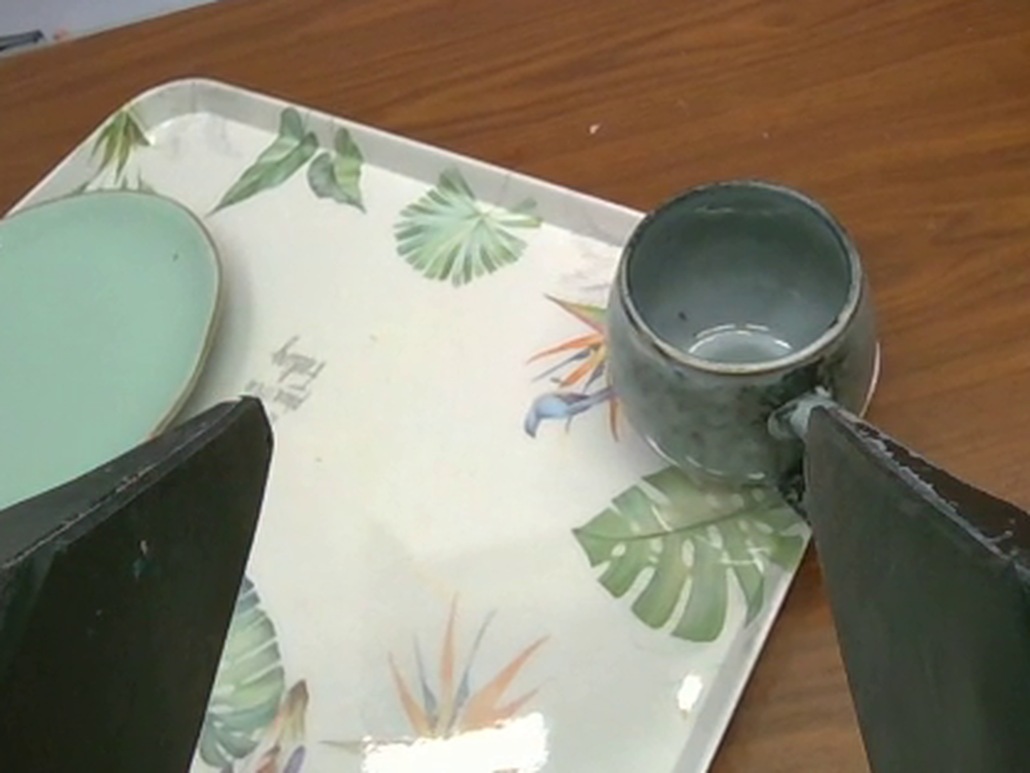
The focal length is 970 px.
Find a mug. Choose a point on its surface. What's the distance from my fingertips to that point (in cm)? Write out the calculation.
Where the fingertips would meet: pixel (532, 431), depth ≈ 14.8 cm
Mug: pixel (744, 319), depth ≈ 39.1 cm
Ahead = object depth − fingertip depth = 39.1 − 14.8 = 24.3 cm
Right of the fingertips ≈ 7.2 cm
Down from the fingertips ≈ -0.5 cm
Total distance = √(ahead² + right² + down²) = √(24.3² + 7.2² + (-0.5)²) = 25.3 cm
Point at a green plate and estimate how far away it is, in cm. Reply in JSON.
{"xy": [45, 349], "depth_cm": 45.8}
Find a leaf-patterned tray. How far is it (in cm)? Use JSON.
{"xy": [502, 621], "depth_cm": 34.9}
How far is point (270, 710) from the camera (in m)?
0.34
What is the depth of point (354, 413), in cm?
41.3
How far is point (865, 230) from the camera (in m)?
0.43
